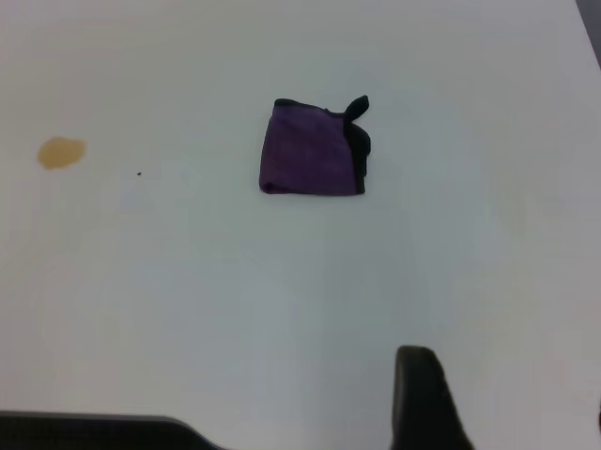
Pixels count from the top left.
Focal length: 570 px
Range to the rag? 60.0 cm
